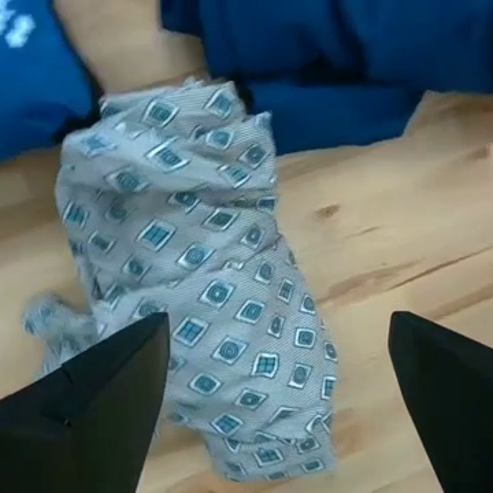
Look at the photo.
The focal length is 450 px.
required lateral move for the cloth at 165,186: Left.
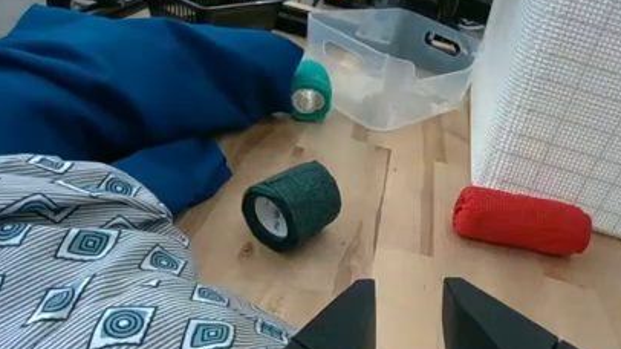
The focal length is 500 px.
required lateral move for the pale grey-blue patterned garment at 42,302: Left.
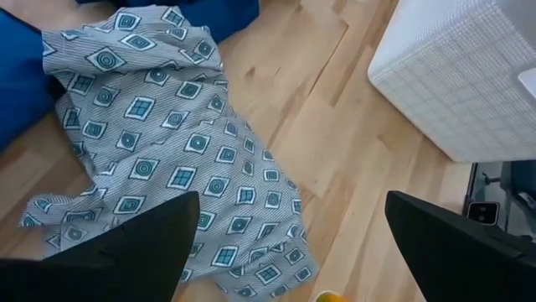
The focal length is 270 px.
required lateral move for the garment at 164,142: Left.
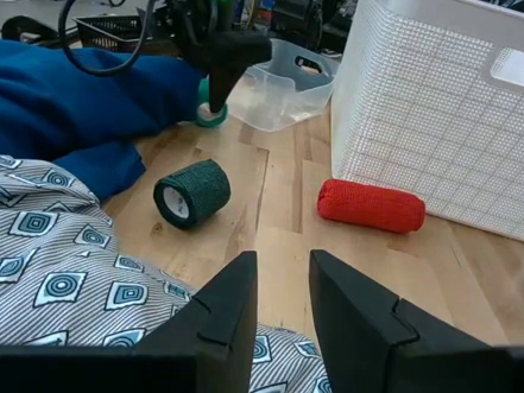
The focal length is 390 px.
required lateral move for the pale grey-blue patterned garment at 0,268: Left.
